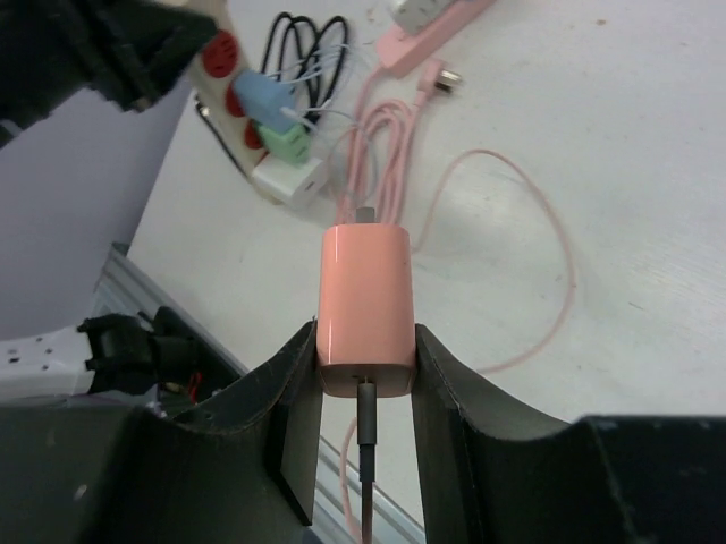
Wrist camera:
Q: What's the range from the camera to the surface at [340, 176], in centimetres? No need to be exact. Return JSON.
A: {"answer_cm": 53}
Q: Check: the surface at [428, 504] nearer than 4.4cm to camera? Return JSON.
A: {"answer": false}
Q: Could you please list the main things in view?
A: A gripper holding a pink block with a cable, two power strips, blue, green and white plugs, pink, black and white cables, a white table, and parts of other robotic equipment are in view.
Q: Camera distance of the pink rounded charger block near [363, 300], in centimetres? No need to be exact. Return JSON.
A: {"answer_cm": 12}
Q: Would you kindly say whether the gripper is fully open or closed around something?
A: Closed around an object
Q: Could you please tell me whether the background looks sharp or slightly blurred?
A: Slightly blurred
Q: Depth difference? the surface at [627, 295] vs. the surface at [272, 479]. Use centimetres. No need to be exact. Return JSON.
A: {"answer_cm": 29}
